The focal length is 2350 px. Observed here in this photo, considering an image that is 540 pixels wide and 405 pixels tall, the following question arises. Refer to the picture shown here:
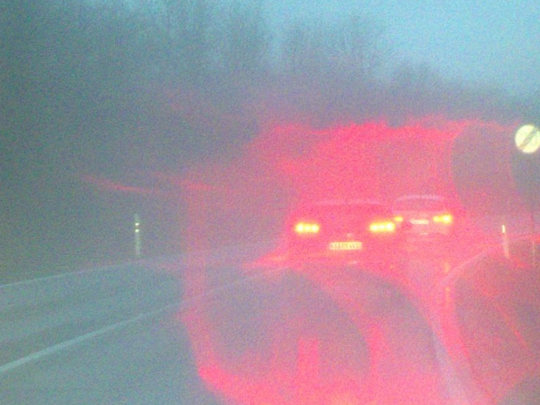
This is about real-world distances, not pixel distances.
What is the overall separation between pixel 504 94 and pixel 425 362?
14516mm

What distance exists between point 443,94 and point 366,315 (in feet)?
46.4

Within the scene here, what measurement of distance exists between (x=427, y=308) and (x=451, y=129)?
1391 cm

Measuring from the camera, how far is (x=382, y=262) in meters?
34.0

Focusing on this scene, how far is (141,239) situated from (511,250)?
13981 millimetres

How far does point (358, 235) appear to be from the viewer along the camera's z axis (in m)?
34.1

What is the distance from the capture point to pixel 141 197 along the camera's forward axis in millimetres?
58869

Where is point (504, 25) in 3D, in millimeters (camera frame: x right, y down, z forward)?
(4722, -3553, 47397)

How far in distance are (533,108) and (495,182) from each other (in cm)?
167

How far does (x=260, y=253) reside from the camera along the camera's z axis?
3415 centimetres

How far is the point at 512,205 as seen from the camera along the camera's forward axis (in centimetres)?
4746

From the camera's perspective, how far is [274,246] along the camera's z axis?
112 ft

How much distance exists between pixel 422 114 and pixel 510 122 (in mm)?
1794

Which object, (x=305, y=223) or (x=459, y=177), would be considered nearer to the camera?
(x=305, y=223)

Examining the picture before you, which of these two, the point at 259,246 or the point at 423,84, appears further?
the point at 423,84

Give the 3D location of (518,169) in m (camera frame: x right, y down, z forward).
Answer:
(5.02, -0.66, 47.47)

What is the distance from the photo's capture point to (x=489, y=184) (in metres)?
47.4

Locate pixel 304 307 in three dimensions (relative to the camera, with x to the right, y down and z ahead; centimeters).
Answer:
(50, 151, 3407)

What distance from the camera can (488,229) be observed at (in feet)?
156

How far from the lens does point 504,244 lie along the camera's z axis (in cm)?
4747

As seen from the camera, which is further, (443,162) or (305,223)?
(443,162)
